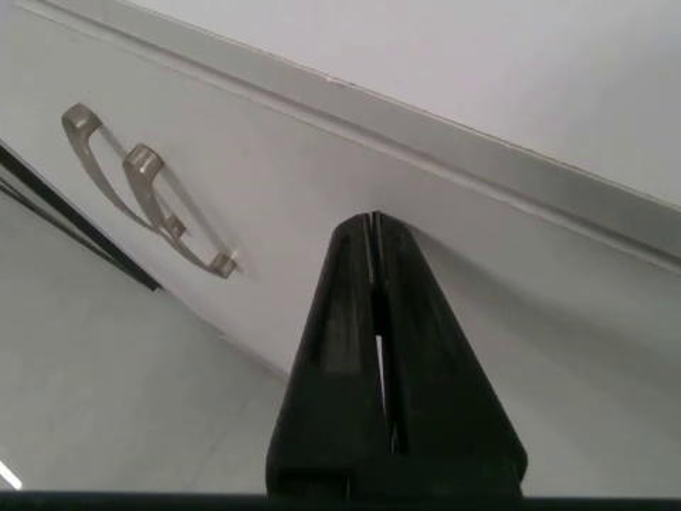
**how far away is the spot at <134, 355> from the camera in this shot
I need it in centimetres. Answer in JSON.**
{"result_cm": 115.0}

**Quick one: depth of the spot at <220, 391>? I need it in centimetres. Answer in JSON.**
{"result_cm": 108.6}

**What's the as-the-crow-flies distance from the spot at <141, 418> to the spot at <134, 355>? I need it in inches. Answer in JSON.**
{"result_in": 6.1}

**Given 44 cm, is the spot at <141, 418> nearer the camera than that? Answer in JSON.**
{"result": false}

